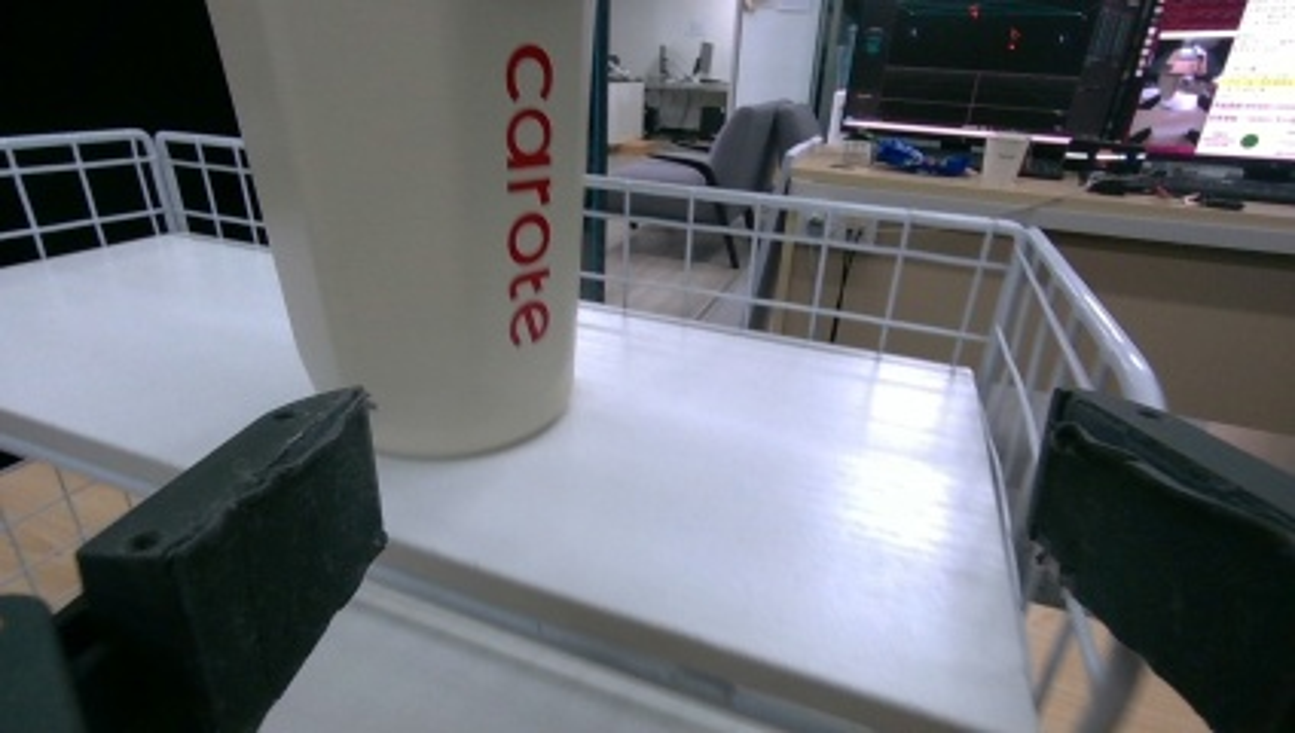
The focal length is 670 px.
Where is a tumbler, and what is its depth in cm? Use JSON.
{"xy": [416, 215], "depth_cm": 13.5}
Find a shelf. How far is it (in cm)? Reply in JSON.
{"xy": [765, 505], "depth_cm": 15.3}
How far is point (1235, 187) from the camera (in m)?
1.338
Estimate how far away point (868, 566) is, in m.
0.135
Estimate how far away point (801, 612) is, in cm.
12.3
